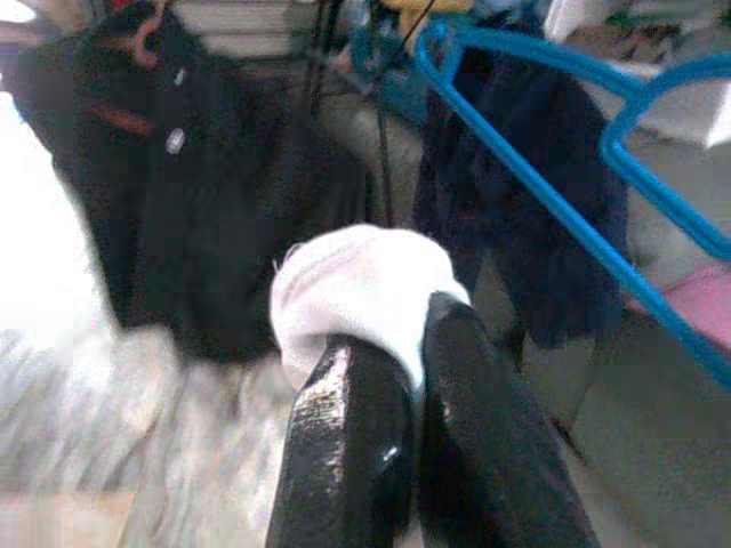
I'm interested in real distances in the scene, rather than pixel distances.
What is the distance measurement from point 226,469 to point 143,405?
0.237m

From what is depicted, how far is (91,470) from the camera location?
83.3 centimetres

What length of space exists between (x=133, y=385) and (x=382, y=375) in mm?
1072

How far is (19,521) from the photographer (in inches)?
30.24

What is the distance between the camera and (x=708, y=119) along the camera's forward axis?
77.5 centimetres

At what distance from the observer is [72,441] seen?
0.872 meters

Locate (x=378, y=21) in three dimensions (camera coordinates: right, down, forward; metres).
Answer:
(0.026, -0.584, 1.057)

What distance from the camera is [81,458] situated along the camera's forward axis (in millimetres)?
849

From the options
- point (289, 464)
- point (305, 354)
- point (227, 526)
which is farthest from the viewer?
point (227, 526)

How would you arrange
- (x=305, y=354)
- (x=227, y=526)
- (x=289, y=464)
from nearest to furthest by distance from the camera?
1. (x=289, y=464)
2. (x=305, y=354)
3. (x=227, y=526)

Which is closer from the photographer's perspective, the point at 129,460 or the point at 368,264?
the point at 368,264

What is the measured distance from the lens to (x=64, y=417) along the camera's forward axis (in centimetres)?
90.9

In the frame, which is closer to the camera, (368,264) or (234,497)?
(368,264)

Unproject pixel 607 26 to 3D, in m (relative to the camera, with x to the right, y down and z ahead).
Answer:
(0.477, -0.491, 0.906)

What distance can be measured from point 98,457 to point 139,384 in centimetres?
16.8

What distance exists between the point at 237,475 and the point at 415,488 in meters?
0.891

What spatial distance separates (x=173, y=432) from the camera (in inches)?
35.66

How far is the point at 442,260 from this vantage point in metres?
0.084

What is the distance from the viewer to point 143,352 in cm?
105.4

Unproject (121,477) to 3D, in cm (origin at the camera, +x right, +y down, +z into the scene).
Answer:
(-44.5, 37.1, 82.9)

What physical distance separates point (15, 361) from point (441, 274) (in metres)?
1.226

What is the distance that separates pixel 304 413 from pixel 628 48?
3.345 feet

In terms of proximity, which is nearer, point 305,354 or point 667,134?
point 305,354
